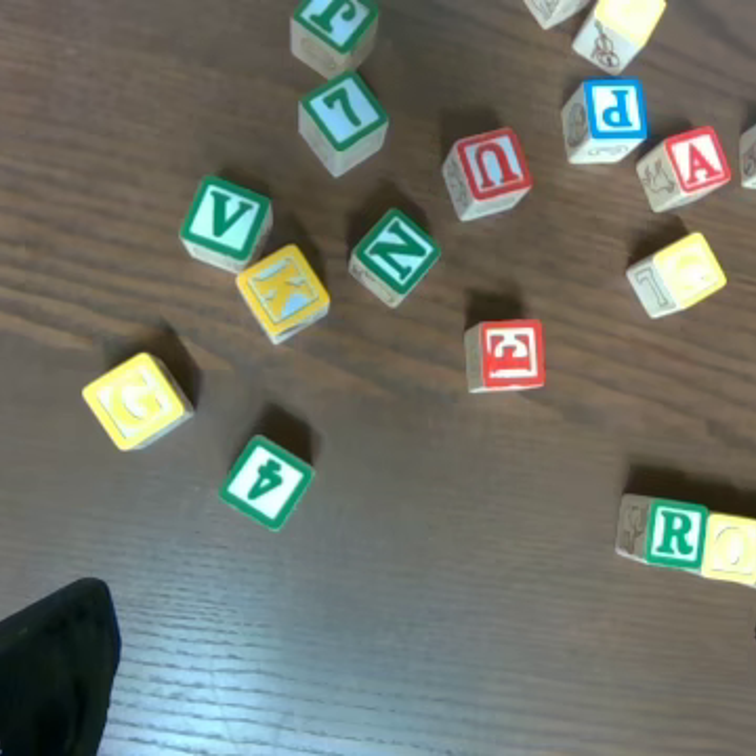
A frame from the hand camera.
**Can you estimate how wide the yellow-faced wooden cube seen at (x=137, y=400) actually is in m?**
0.032

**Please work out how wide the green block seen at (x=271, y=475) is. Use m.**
0.030

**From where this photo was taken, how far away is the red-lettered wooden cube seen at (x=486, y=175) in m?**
0.314

